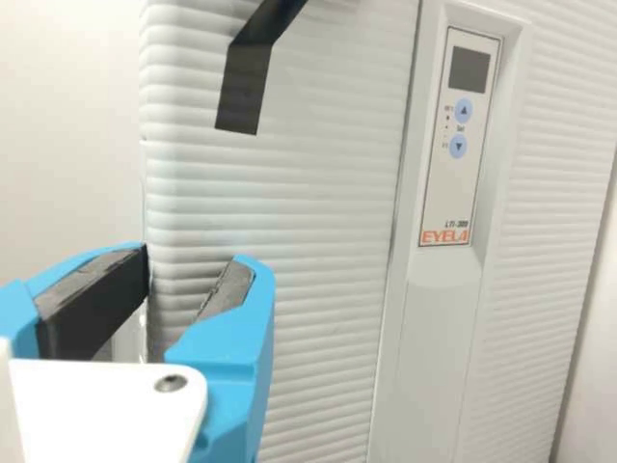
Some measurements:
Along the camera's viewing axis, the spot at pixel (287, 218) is 13 cm out.
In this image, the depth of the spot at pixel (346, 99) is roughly 13 cm.
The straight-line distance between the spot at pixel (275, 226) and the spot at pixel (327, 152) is 3 cm.
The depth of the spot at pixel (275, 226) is 13 cm.
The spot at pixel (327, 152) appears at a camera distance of 14 cm.
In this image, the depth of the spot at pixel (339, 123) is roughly 14 cm.
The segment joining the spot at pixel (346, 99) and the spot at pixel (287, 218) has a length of 4 cm.
